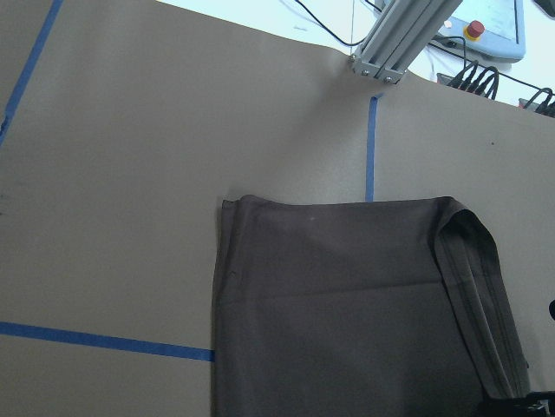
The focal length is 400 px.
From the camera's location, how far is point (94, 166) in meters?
0.41

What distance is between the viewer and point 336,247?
0.45 m

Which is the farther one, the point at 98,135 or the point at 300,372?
the point at 98,135

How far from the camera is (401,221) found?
483 mm

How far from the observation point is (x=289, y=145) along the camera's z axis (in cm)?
48.0

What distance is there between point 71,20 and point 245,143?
0.25m

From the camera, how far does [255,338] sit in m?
0.39

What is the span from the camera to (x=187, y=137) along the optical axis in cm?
45.0

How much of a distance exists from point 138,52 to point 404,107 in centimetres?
34.6

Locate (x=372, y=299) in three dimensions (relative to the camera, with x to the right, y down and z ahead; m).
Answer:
(0.103, 0.096, 0.438)

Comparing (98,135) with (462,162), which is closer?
(98,135)

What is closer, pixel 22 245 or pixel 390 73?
pixel 22 245

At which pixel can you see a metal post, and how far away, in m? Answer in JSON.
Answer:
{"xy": [404, 39], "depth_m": 0.483}

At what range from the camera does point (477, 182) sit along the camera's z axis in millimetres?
535

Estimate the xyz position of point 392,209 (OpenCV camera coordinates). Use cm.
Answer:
(13.8, -0.1, 48.6)

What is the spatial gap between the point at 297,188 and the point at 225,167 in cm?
8.4

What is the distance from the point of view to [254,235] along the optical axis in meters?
0.43

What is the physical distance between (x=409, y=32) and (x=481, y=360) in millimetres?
382
